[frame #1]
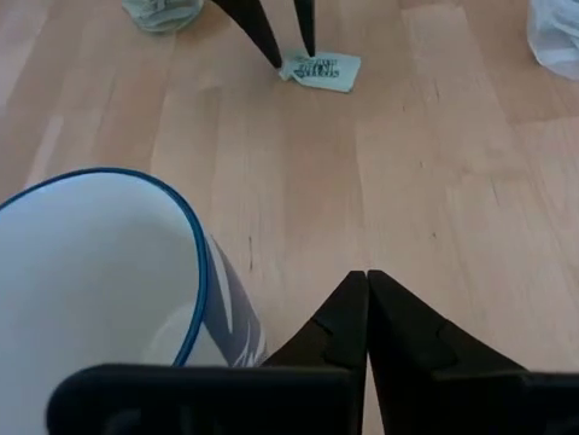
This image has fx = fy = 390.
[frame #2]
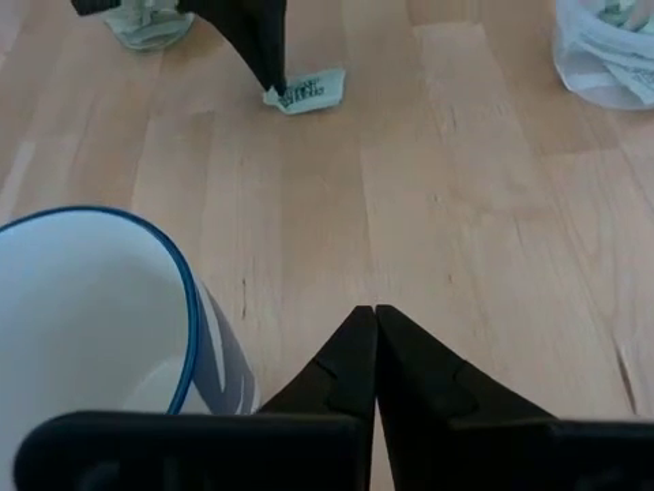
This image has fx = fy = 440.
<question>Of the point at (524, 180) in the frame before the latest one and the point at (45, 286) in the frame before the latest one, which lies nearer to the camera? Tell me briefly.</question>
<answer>I'd say the point at (45, 286) in the frame before the latest one.</answer>
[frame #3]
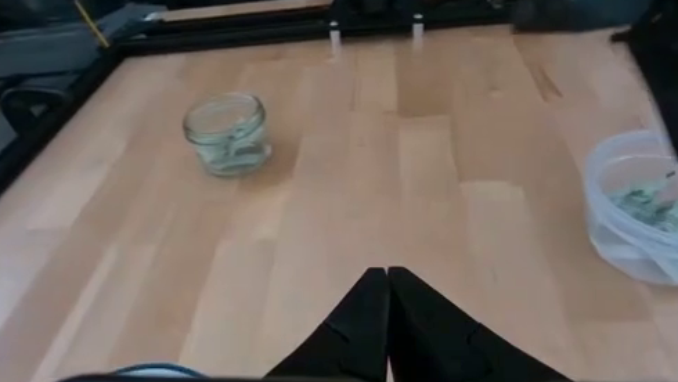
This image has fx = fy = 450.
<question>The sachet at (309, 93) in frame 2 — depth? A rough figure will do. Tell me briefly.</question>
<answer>Depth: 288 millimetres.</answer>
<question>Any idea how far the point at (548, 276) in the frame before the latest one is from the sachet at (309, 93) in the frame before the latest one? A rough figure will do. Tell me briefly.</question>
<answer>Looks like 180 millimetres.</answer>
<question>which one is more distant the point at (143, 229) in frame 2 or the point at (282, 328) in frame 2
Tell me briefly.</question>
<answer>It's the point at (282, 328) in frame 2.</answer>
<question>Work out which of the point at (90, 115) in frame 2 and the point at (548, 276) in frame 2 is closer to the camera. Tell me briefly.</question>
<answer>The point at (548, 276) in frame 2 sits closer.</answer>
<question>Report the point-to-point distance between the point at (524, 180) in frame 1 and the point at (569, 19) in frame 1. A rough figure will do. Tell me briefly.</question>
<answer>Just about 92 millimetres.</answer>
